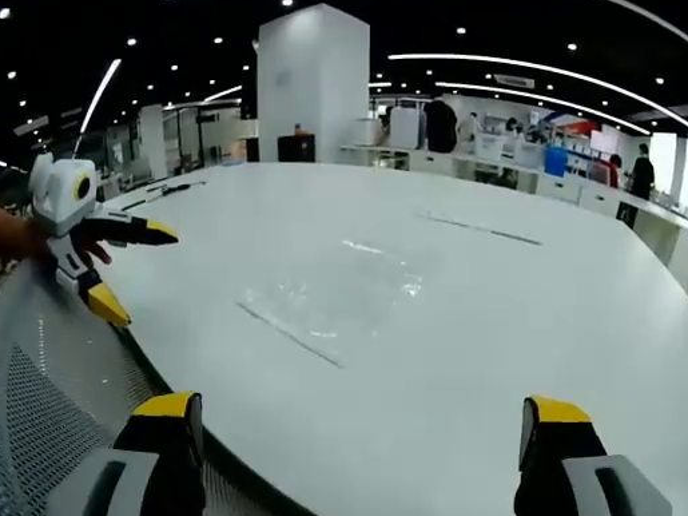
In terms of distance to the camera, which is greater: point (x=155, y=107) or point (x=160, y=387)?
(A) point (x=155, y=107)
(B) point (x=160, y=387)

(A)

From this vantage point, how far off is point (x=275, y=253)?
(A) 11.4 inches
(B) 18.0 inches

(B)

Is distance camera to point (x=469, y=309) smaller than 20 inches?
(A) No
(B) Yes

(B)

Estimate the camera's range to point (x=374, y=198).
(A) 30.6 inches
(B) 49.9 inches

(A)

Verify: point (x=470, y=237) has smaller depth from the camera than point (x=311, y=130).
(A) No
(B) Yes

(B)

